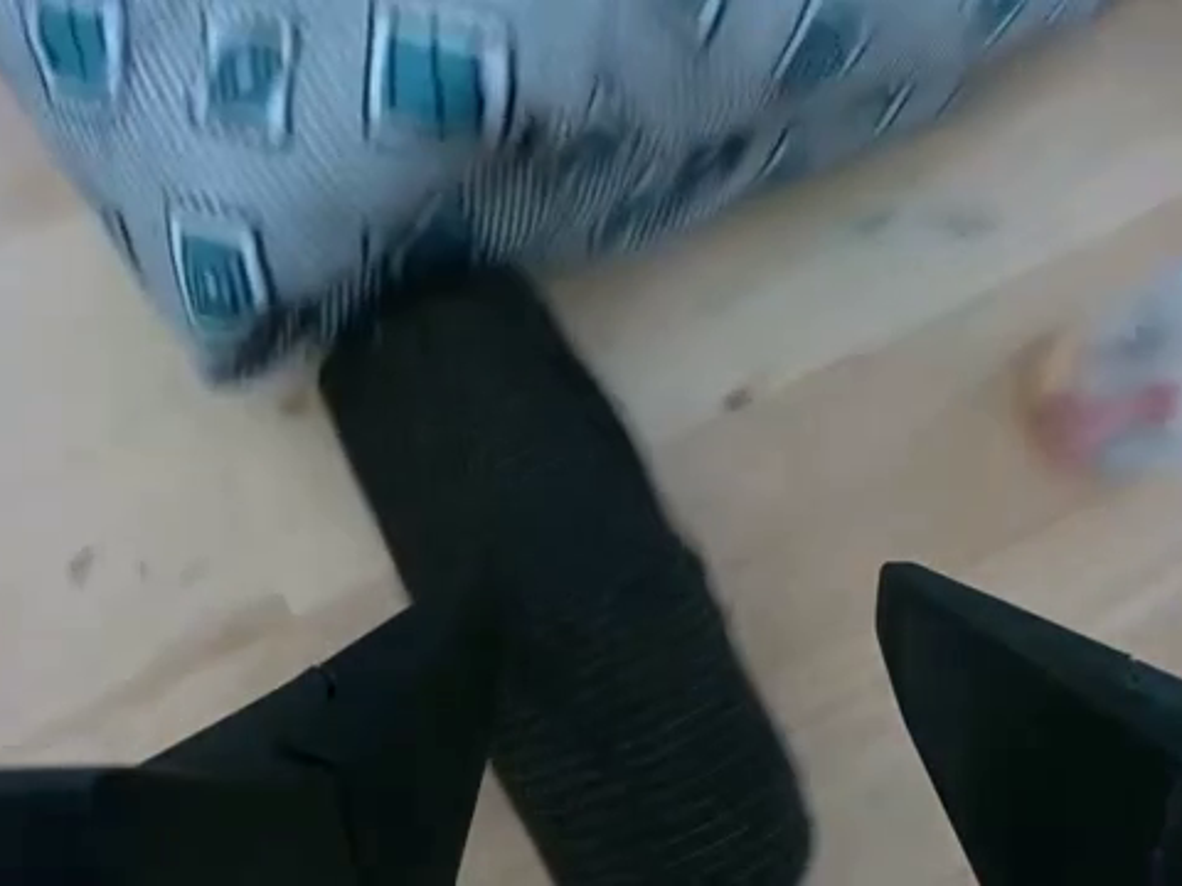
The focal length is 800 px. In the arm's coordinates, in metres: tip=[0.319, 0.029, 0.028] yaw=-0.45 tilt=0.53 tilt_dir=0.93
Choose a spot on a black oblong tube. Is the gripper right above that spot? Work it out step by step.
Black oblong tube: pixel (567, 643)
Going straight down, the gripper lands at: (680, 590)
Offset right in the picture ≈ -0.018 m
Offset up in the picture ≈ -0.007 m
Picture right, in the arm's axes = (cos(yaw), sin(yaw)) = (cos(-0.45), sin(-0.45)) = (0.900, -0.435)
Picture up, in the arm's axes = (-sin(yaw), cos(yaw)) = (0.435, 0.900)
Move = offset right * picture right + offset up * picture up = -0.018 * (0.900, -0.435) + (-0.007) * (0.435, 0.900) = (-0.019, 0.002) m
Target = tip + move = (0.319, 0.029) + (-0.019, 0.002) = (0.300, 0.031) m
Distance to move = sqrt((-0.019)^2 + 0.002^2) = 0.019 m
Lined up (within 0.02 m)? 0.019 < 0.02, so yes
